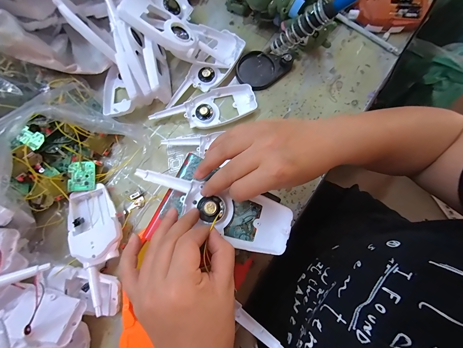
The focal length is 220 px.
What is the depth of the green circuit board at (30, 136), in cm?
30.4
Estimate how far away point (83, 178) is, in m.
0.314
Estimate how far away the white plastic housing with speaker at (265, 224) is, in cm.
22.8
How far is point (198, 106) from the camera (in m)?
0.343
